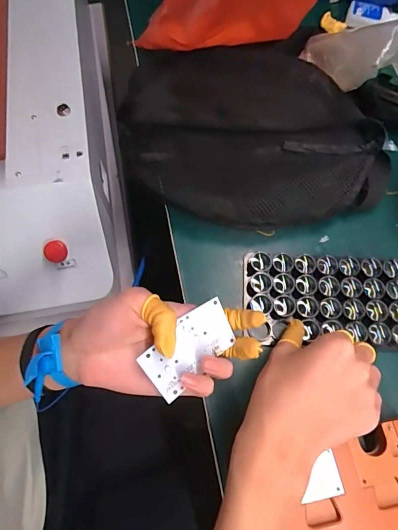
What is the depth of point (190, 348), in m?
0.290
